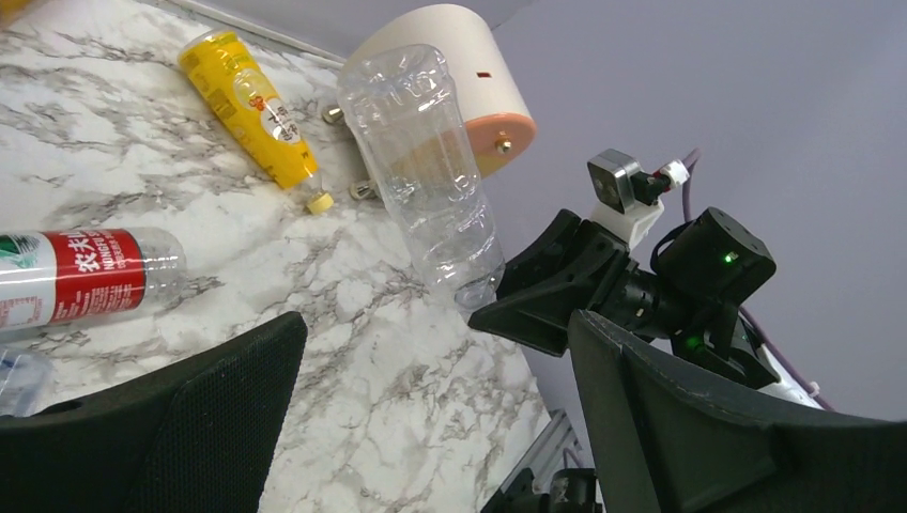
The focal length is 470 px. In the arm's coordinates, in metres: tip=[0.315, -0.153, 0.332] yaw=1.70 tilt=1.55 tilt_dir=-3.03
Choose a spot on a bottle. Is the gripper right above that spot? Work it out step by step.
Bottle: pixel (395, 90)
Spot straight below the gripper: (66, 479)
Gap right in the picture ≈ -0.009 m (as if seen from straight overhead; perspective puts the point's pixel right of the landing spot)
Gap up in the picture ≈ 0.147 m
Picture right, in the arm's axes = (cos(yaw), sin(yaw)) = (cos(1.70), sin(1.70)) = (-0.129, 0.992)
Picture up, in the arm's axes = (-sin(yaw), cos(yaw)) = (-0.992, -0.129)
Move = gap right × picture right + gap up × picture up = -0.009 × (-0.129, 0.992) + 0.147 × (-0.992, -0.129) = (-0.145, -0.028) m
Goal = tip + move = (0.315, -0.153) + (-0.145, -0.028) = (0.170, -0.181) m
Distance to move = √((-0.145)² + (-0.028)²) = 0.148 m
Lined up (within 0.02 m)? 0.148 ≥ 0.02, so no
